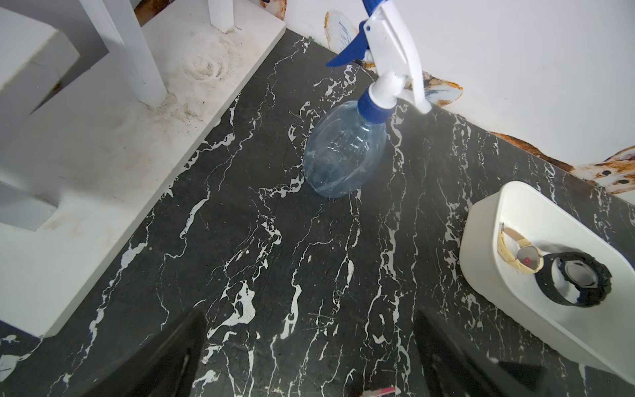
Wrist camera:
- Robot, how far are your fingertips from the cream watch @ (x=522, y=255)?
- 16 in
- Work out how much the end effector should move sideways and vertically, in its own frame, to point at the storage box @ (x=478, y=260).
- 8 in to the right, 4 in down
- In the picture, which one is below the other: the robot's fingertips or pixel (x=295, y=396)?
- pixel (x=295, y=396)
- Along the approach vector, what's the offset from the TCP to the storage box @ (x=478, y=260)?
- 6 in
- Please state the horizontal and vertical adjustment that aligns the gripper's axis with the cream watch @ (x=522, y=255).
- 13 in to the right, 6 in down
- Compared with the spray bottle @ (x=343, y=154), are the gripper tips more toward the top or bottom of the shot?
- bottom
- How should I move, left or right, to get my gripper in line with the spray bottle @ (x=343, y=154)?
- right
